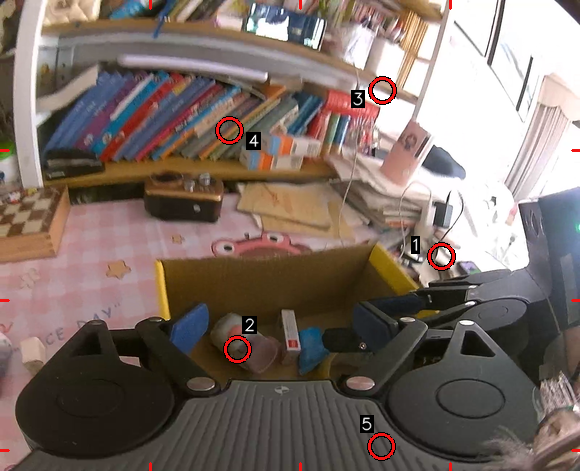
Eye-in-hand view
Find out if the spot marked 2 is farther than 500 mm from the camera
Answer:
no
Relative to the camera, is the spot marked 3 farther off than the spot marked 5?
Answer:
yes
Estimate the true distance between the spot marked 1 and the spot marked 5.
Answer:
522 mm
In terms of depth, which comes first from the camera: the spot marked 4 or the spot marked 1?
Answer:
the spot marked 1
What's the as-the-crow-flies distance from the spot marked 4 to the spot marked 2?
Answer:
465 mm
